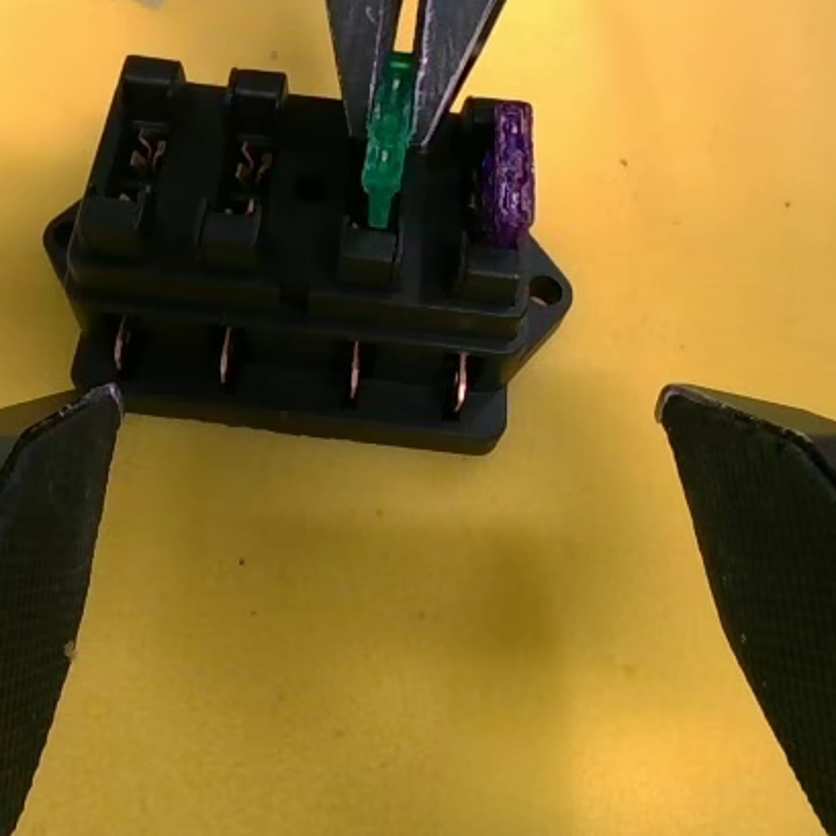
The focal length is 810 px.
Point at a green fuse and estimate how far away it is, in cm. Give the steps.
Location: (383, 142)
Edges: (379, 228), (397, 51)
Apparent size = sqrt((397 - 379)^2 + (228 - 51)^2) = 178 px
Real size ≈ 2.2 cm
Distance from the camera = focal length * real size / apparent size = 810 * 2.2 / 178 = 10.0 cm
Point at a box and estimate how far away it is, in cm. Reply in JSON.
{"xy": [311, 262], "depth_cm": 10.6}
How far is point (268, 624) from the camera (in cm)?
11.2
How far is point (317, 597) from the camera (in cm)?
11.4
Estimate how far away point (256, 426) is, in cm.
12.4
